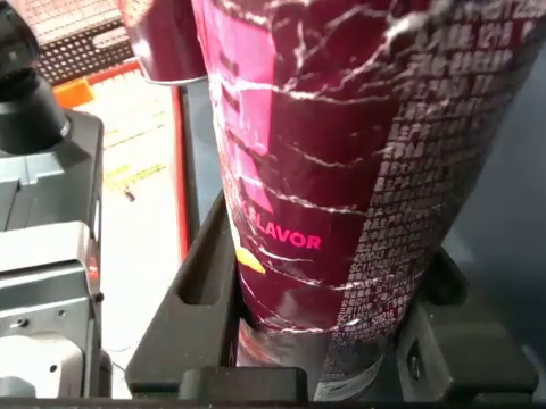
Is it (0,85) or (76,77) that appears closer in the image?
(0,85)

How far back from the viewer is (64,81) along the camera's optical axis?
0.62m

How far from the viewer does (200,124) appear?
282 millimetres

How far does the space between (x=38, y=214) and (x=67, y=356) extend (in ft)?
0.52

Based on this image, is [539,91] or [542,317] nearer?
[542,317]

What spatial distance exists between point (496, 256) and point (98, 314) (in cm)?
35.7

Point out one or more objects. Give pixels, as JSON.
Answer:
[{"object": "can", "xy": [365, 169]}]

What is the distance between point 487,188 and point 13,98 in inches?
18.04

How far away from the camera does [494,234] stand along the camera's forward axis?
0.682ft

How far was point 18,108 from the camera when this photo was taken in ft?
1.34

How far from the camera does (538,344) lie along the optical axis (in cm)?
17.0

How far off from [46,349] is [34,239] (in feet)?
0.36

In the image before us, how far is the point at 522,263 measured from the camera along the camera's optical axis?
196mm

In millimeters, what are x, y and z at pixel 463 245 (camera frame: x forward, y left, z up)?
(205, -107, -23)

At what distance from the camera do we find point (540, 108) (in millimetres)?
263

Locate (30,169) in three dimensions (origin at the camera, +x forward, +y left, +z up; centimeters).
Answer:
(43.3, 27.9, 4.0)

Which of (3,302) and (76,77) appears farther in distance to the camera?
(76,77)

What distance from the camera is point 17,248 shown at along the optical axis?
36.7 cm
